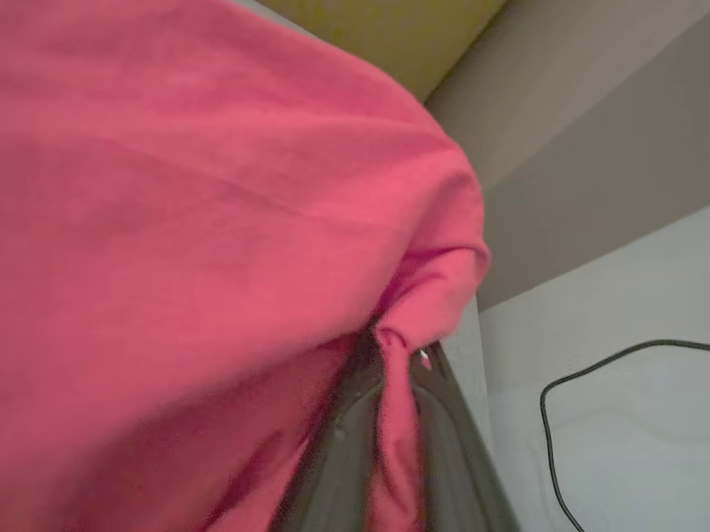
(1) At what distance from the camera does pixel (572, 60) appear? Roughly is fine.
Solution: About 0.31 m
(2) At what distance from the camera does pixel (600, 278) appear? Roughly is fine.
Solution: About 0.45 m
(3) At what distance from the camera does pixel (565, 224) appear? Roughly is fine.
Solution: About 0.39 m
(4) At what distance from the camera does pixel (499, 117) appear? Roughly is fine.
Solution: About 0.37 m
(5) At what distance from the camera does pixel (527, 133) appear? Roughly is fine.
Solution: About 0.34 m
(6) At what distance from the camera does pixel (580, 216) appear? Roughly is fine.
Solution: About 0.38 m
